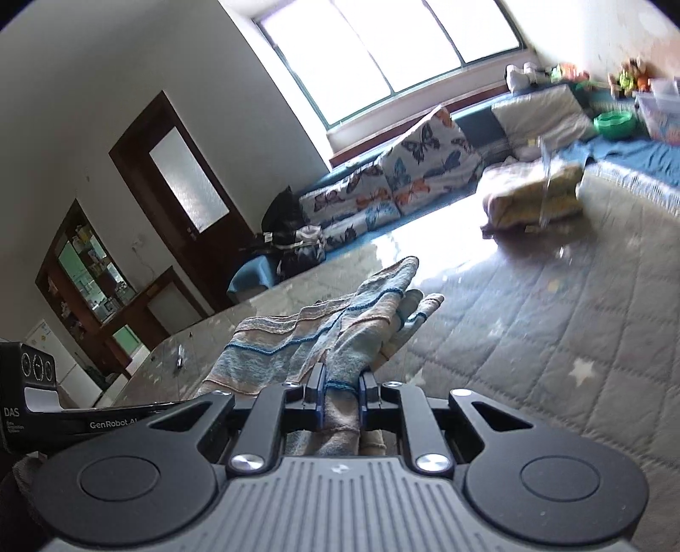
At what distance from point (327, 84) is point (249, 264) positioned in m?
1.91

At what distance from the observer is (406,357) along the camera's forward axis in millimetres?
299

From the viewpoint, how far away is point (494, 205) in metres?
0.38

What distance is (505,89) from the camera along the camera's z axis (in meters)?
1.77

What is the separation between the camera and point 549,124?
54.20 inches

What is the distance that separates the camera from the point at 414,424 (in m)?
0.07

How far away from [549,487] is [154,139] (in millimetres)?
3281

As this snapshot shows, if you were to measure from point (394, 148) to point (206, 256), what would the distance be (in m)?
2.05

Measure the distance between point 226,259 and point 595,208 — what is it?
113.89 inches

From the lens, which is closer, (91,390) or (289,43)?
(289,43)

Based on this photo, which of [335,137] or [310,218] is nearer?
[310,218]

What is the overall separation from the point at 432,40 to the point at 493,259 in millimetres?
2837

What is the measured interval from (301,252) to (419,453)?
1.68 metres

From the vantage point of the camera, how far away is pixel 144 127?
84.26 inches

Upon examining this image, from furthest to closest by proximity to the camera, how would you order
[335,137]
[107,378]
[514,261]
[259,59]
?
[107,378] → [335,137] → [259,59] → [514,261]

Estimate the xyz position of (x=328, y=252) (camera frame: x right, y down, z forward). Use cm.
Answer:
(-6.0, -24.2, 182.9)

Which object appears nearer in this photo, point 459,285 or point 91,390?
point 459,285

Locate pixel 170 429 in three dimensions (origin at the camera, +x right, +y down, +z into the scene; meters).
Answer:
(-0.044, 0.036, 0.069)

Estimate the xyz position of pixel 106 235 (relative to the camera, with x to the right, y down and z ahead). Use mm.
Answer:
(-2528, -639, 2730)

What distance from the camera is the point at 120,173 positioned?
91.66 inches

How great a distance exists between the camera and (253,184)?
2.24 meters

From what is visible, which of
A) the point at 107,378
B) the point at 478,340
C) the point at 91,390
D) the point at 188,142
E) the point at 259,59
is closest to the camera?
the point at 478,340

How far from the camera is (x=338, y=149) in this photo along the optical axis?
2.54 meters
